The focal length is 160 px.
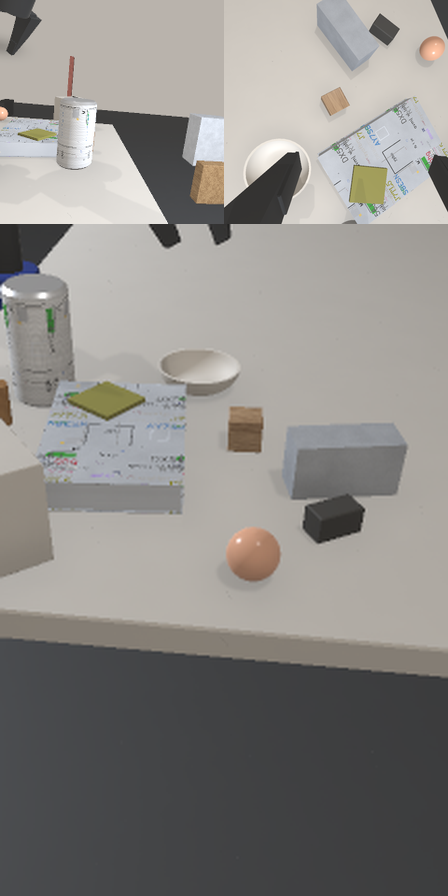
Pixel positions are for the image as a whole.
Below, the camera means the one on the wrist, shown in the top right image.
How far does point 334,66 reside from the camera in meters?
0.291

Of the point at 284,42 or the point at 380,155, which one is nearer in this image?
the point at 380,155

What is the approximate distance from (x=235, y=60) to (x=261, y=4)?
10.4cm

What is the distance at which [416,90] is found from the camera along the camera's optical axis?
0.998 feet

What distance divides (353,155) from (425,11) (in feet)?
1.047

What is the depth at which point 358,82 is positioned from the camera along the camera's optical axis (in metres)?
0.294

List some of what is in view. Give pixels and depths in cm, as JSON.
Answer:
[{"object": "bowl", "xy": [272, 155], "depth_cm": 26.9}, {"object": "ball", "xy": [432, 48], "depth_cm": 27.2}, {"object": "book", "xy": [388, 148], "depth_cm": 26.1}, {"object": "tile", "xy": [368, 185], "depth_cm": 25.0}, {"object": "cube", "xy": [334, 101], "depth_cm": 25.4}, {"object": "block", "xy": [345, 32], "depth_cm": 24.1}]

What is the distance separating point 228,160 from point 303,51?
21.1 cm

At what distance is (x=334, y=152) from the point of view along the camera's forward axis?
253 mm

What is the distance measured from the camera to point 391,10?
0.309 meters

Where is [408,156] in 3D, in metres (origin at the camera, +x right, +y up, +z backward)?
(0.122, -0.076, -0.264)

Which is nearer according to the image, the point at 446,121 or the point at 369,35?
the point at 369,35

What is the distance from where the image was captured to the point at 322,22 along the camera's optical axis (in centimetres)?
26.4

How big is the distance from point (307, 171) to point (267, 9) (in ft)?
0.910

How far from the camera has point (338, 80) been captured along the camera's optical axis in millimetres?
290

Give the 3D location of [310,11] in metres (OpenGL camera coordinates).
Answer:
(-0.045, 0.178, -0.293)

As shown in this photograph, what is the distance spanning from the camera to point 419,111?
271mm

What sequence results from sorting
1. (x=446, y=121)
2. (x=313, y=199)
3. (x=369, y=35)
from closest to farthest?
(x=369, y=35) → (x=313, y=199) → (x=446, y=121)
